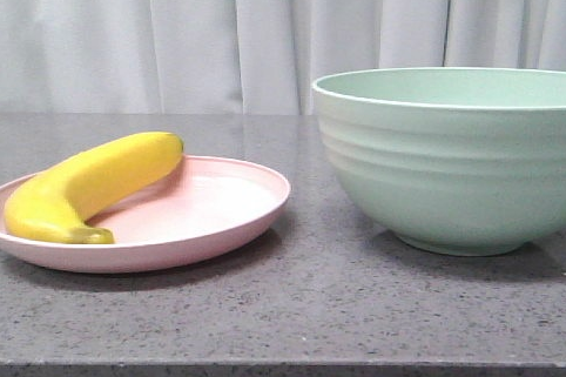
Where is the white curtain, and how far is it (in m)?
(1, 52), 0.805 m
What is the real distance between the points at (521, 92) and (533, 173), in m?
0.177
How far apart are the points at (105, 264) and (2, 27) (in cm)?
67.3
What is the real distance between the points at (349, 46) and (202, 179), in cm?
43.7
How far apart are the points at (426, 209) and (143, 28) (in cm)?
65.0
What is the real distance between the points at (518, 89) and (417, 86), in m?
0.075
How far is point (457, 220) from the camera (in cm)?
30.4
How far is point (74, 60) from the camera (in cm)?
81.4
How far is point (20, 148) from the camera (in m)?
0.855
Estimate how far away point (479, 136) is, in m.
0.273
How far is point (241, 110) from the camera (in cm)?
83.7
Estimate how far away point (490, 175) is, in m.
0.283
